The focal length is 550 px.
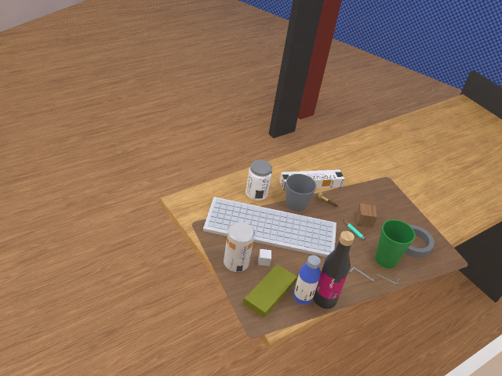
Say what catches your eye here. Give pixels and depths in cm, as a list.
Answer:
- block (366, 215): 154.1 cm
- box (270, 291): 133.0 cm

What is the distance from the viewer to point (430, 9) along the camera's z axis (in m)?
3.649

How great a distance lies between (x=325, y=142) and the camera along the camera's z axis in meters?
1.855

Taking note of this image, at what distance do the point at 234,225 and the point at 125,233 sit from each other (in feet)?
4.010

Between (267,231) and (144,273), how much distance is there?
3.181ft

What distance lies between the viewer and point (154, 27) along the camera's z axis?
3923 millimetres

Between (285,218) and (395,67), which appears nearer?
(285,218)

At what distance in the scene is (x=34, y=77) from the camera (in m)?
3.261

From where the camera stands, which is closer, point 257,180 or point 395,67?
point 257,180

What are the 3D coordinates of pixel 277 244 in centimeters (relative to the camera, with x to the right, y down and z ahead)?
(7.0, 15.0, 146.3)

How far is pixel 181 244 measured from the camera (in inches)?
95.77

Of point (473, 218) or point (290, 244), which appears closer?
point (290, 244)

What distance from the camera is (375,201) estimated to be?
166.1 centimetres

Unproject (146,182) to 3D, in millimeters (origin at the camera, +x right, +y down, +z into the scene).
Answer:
(-517, -25, 2703)

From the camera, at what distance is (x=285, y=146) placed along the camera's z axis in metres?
3.073

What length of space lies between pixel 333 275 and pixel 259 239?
10.83 inches

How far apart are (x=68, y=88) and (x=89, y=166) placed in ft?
2.384

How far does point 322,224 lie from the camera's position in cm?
153.4
